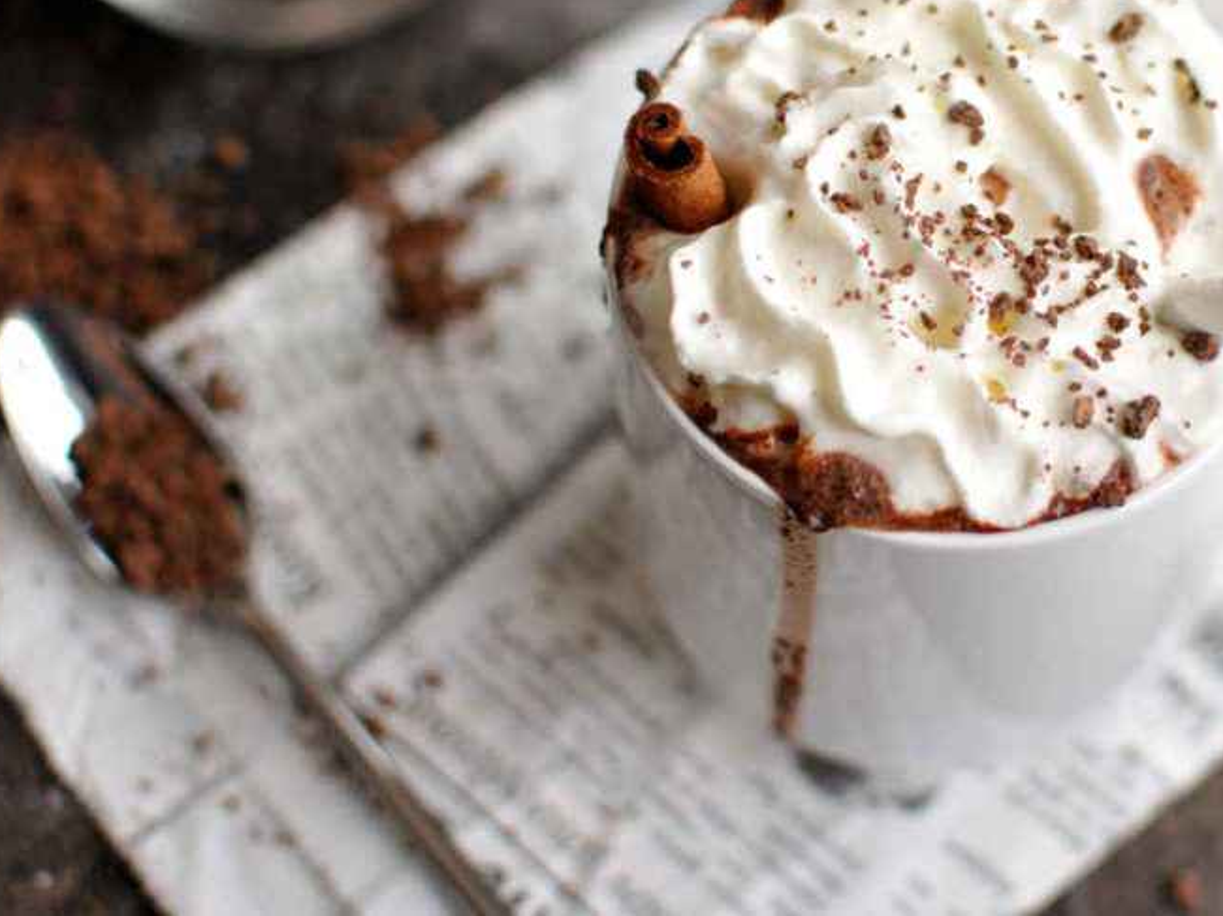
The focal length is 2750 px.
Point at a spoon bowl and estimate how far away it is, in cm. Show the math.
Position in the image: (66, 403)
Edge pixels: (55, 301), (96, 576)
Apparent size = sqrt((96 - 55)^2 + (576 - 301)^2) = 278 px
True size: about 4.0 cm
Depth = focal length * true size / apparent size = 2750 * 4.0 / 278 = 39.6 cm
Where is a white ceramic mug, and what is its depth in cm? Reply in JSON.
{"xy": [1048, 585], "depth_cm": 33.0}
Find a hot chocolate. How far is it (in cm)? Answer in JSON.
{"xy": [951, 232], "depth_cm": 32.2}
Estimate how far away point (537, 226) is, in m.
0.432
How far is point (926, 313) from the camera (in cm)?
32.0
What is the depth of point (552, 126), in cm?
43.8
